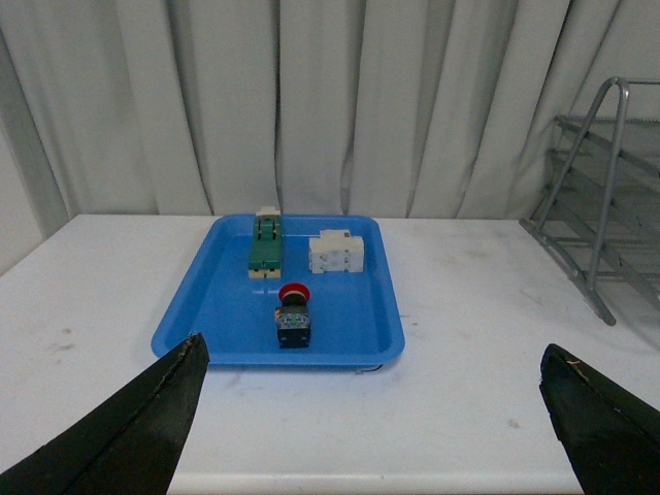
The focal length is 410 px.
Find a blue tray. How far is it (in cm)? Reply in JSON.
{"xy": [217, 309], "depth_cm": 51.9}
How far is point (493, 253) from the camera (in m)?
0.649
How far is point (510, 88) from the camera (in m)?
0.607
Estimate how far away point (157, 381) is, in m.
0.079
